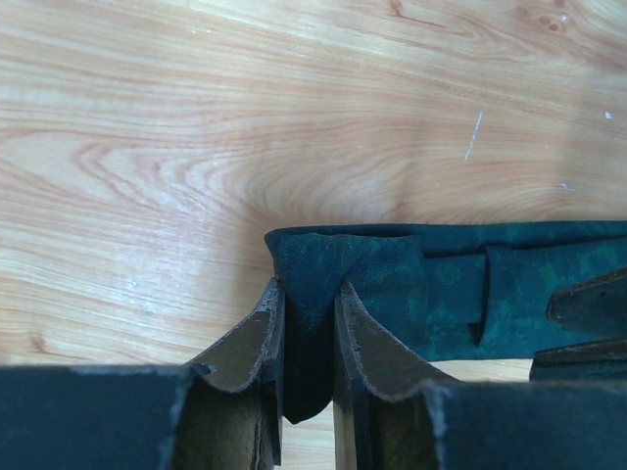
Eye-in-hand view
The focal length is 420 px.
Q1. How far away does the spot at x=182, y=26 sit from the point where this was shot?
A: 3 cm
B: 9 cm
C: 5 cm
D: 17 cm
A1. D

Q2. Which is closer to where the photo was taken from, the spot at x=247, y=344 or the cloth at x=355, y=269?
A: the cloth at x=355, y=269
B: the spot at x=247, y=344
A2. B

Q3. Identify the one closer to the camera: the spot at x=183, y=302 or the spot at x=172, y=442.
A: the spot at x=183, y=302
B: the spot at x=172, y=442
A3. B

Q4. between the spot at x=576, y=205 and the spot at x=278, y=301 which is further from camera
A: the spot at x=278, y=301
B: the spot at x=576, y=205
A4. B

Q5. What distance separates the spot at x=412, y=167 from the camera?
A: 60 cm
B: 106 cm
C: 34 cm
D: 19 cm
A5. D

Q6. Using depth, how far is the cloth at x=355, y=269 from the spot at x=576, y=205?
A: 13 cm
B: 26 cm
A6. A

